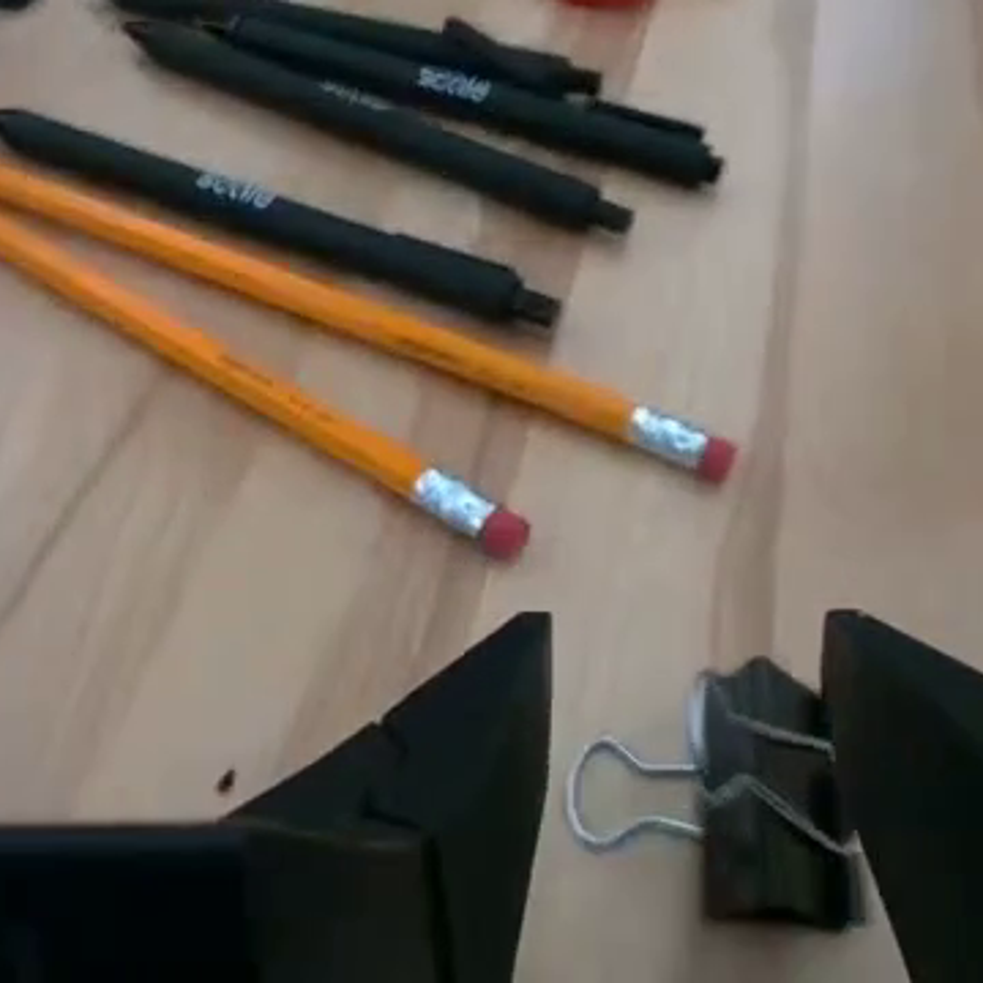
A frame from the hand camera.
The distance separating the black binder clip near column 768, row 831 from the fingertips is 0.03 metres.
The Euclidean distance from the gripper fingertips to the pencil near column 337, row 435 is 0.08 metres.
